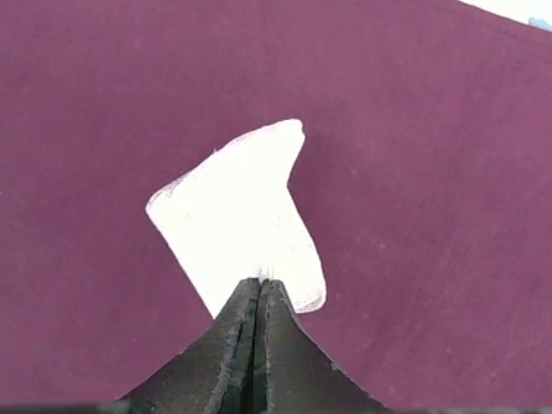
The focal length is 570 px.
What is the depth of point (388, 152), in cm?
21.7
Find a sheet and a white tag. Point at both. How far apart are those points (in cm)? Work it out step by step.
Sheet: at (46, 35), depth ≈ 22.1 cm
White tag: at (229, 220), depth ≈ 21.1 cm
Offset in the image plane ≈ 10.2 cm
Depth offset = 22.1 - 21.1 = 1.0 cm
Straight-line distance = sqrt(offset in the image plane^2 + depth offset^2) = sqrt(10.2^2 + 1.0^2) = 10.2 cm
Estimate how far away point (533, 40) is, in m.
0.21
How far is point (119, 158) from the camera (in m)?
0.22
